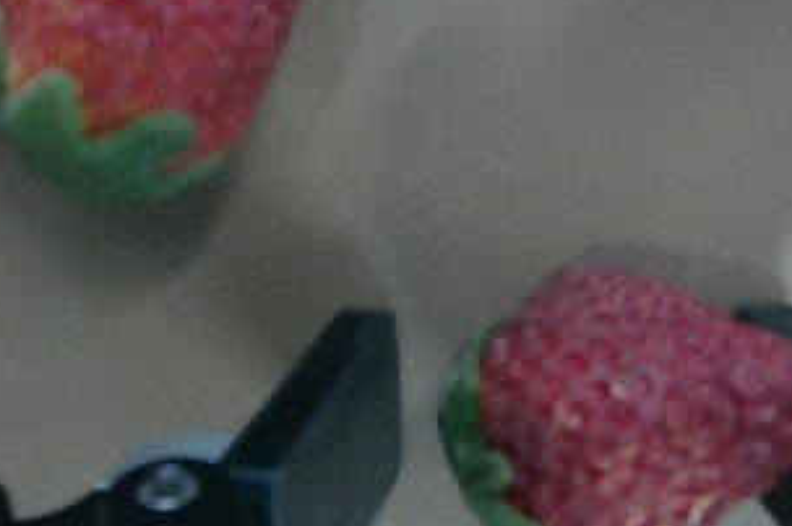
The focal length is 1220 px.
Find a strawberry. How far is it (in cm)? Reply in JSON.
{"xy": [618, 412], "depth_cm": 11.7}
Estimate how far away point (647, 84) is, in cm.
13.7
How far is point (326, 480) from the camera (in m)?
0.129
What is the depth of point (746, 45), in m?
0.136
